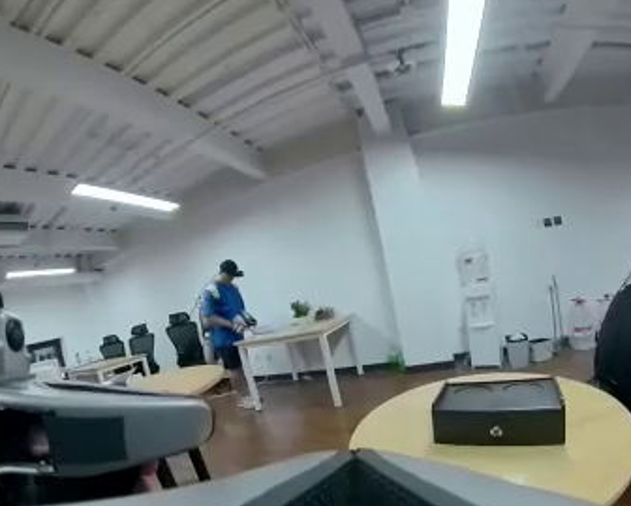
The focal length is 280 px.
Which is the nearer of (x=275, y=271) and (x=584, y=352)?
(x=584, y=352)

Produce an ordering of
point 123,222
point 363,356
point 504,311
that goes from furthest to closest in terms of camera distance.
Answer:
point 123,222 → point 363,356 → point 504,311

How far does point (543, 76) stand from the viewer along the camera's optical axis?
7.105 ft

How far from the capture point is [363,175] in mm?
3194

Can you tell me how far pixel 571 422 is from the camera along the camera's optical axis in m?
0.334

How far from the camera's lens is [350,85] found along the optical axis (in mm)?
2619

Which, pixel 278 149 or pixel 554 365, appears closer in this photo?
pixel 554 365

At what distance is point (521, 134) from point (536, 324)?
6.499ft

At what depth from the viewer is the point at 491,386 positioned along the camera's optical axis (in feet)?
1.492

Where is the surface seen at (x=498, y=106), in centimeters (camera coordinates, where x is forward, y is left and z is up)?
(257.9, -185.5, 163.9)

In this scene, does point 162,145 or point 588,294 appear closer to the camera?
point 588,294

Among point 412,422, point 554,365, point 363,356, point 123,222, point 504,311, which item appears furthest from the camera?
point 123,222

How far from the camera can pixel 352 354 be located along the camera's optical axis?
3.102 meters

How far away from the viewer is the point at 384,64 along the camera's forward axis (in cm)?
231.7

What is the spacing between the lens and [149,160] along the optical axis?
3109mm

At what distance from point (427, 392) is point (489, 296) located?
6.754ft

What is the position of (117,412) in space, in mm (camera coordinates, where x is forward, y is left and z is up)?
(106, 94, -68)

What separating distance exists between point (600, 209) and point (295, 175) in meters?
3.390

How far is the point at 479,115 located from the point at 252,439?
12.371 feet

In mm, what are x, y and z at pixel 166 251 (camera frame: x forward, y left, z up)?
(4308, 2332, 89)

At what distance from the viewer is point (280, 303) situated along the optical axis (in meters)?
3.492

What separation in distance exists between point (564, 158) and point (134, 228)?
240.30 inches

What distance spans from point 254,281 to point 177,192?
1855 mm
